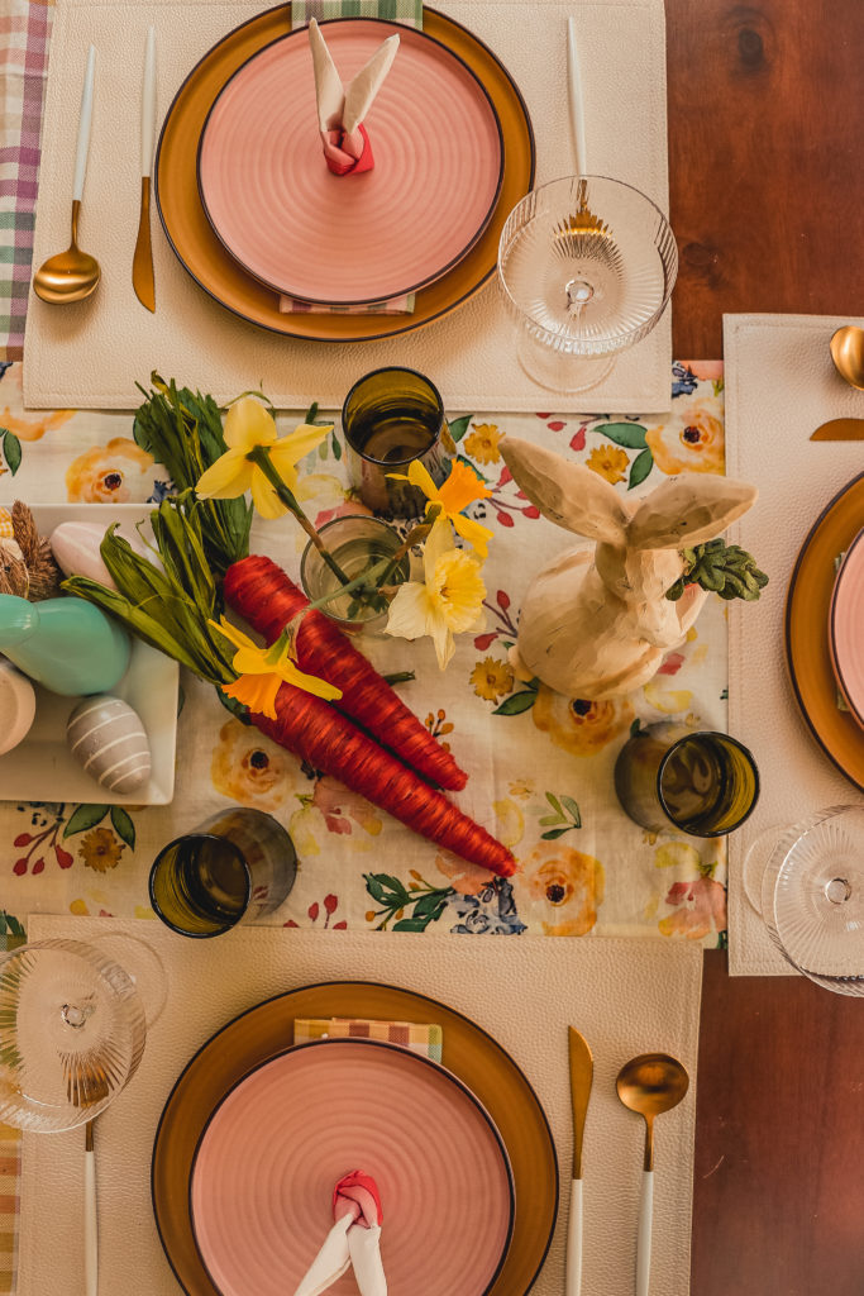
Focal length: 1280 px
<question>How far is the orange carrot located at (x=378, y=775) located from the gold knife located at (x=148, y=139)?</question>
<answer>53.2cm.</answer>
<question>Estimate, in the real 3D scene, the distance from the bunch of carrot located at (x=370, y=710) to the wooden bunny figurine located at (x=614, y=577).</question>
<answer>26.9cm.</answer>
<question>Before I go further, how long is the gold knife located at (x=148, y=139)?</question>
<answer>21.8cm.</answer>
<question>What's the end-to-end length of the gold spoon located at (x=74, y=261)?</question>
<answer>20.2cm.</answer>
<question>For my depth test, please say which of the gold spoon located at (x=74, y=261) and the wooden bunny figurine is the farther object.</question>
<answer>The gold spoon.</answer>
<question>Does the wooden bunny figurine measure wider than 19cm across? True or false?</question>
<answer>False.</answer>
